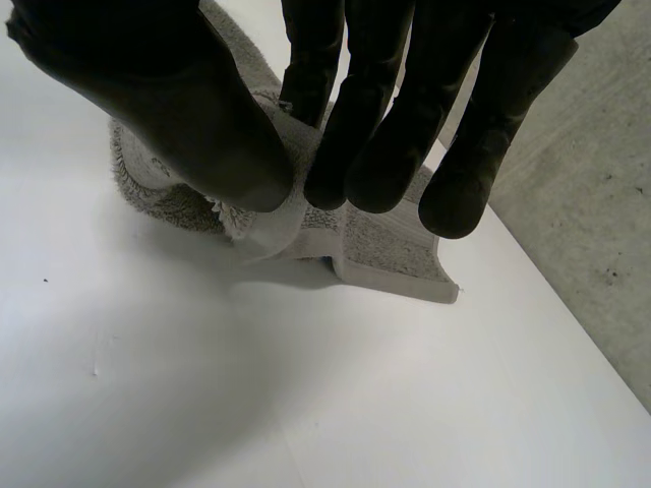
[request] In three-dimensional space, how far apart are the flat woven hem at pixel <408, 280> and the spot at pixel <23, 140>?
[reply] 292 millimeters
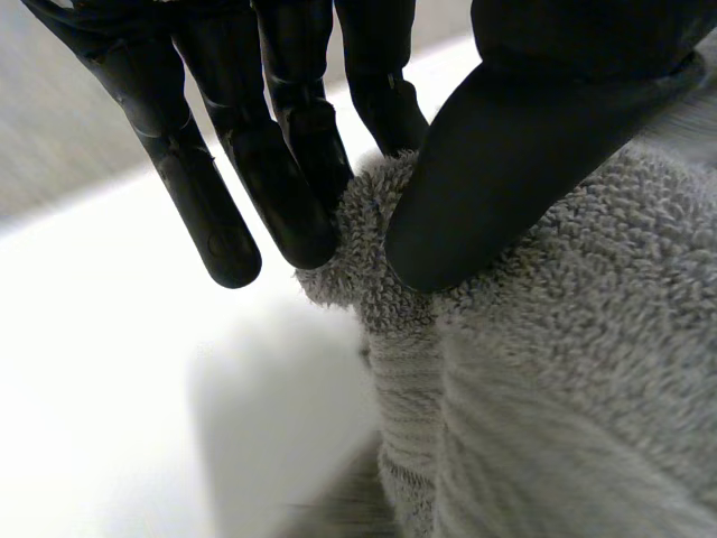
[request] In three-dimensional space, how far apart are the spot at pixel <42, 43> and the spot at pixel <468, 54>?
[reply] 520 millimeters
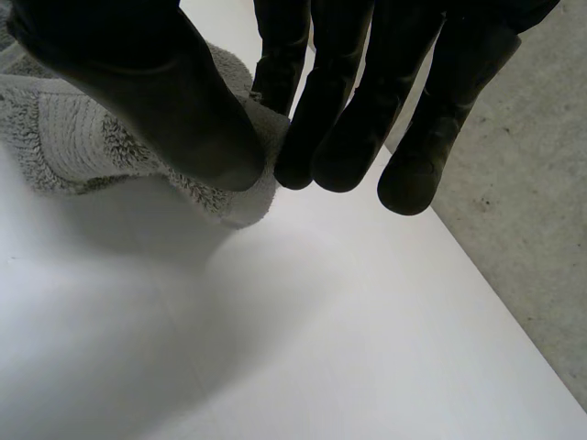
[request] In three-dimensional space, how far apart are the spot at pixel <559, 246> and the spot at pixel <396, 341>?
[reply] 374 millimeters
